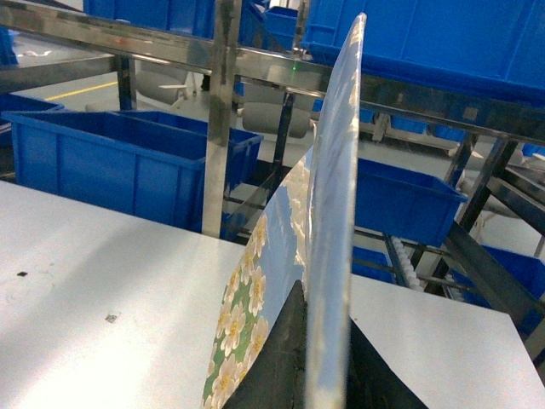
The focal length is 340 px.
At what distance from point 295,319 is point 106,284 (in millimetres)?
536

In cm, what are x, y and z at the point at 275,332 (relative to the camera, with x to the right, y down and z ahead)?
(-0.1, 2.7, 7.7)

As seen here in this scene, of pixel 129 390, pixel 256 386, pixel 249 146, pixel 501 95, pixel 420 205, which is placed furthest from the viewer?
pixel 249 146

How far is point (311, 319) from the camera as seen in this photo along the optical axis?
78mm

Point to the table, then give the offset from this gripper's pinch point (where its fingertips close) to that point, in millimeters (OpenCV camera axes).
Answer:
(102, 281), offset (-287, 84, 434)

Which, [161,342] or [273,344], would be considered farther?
[161,342]

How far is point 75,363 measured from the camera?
1.378 ft

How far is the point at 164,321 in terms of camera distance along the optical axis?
0.49m

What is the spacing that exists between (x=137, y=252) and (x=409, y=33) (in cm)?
54.5

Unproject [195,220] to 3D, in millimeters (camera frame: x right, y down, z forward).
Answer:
(-191, 16, 774)

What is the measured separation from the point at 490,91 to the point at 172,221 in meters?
0.62

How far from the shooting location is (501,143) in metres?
1.09

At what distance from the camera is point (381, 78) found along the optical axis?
0.48 meters

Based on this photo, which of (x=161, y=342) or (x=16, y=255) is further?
(x=16, y=255)

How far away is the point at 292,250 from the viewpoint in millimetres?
132

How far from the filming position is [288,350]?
7.1cm

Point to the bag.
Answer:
[328,214]

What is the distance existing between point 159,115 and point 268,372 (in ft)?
4.67

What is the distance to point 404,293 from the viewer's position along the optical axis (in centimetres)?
62.8
